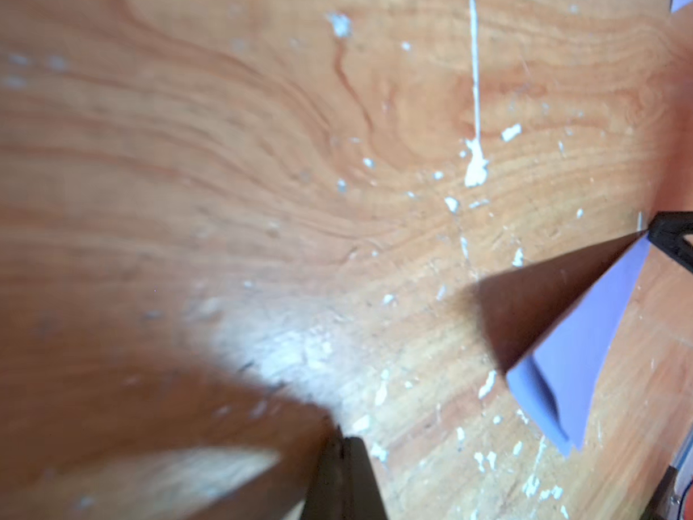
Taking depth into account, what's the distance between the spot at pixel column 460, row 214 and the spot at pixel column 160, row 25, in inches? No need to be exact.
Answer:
3 in
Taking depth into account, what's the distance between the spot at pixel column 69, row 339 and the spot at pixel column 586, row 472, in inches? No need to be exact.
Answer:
11 in
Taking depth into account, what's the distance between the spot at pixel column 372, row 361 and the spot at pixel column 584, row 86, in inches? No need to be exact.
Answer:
5 in
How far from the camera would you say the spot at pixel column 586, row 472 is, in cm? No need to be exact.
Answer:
25 cm
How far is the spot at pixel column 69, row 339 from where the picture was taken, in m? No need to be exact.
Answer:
0.06 m
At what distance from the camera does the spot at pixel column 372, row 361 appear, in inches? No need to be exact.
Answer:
4 in
